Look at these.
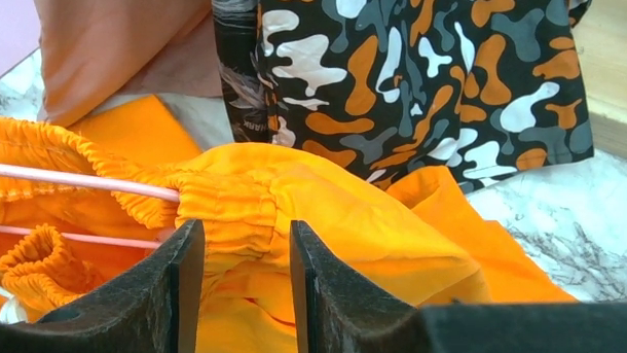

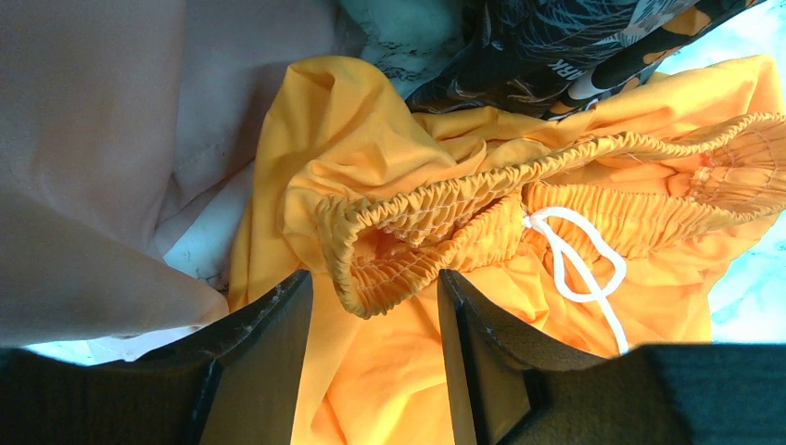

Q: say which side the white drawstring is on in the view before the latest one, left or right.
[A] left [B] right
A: A
